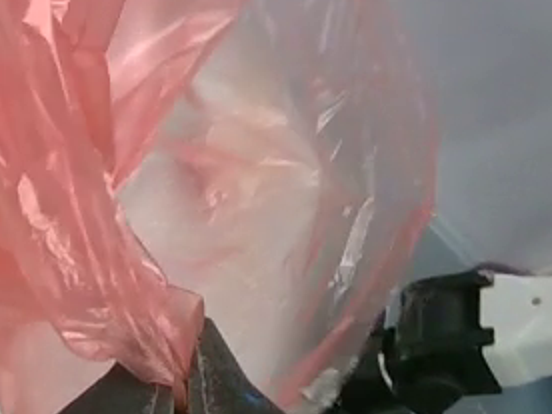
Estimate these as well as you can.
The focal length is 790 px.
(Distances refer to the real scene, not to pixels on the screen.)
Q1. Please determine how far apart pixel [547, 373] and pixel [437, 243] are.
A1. It comes to 33.4 cm.

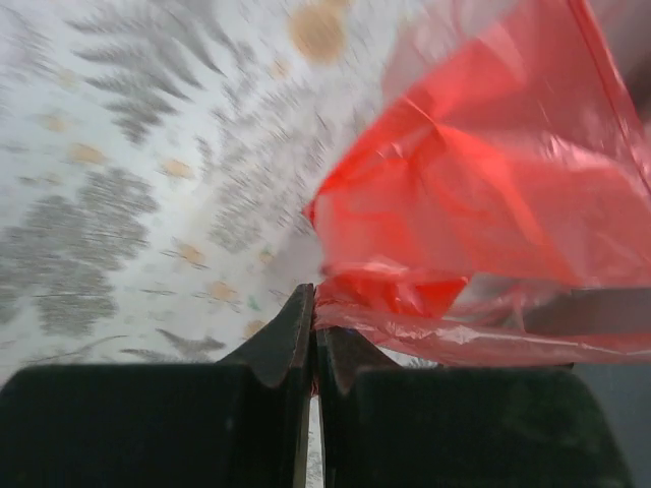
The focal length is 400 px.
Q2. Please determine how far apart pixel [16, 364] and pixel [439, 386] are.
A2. It comes to 31.4 cm.

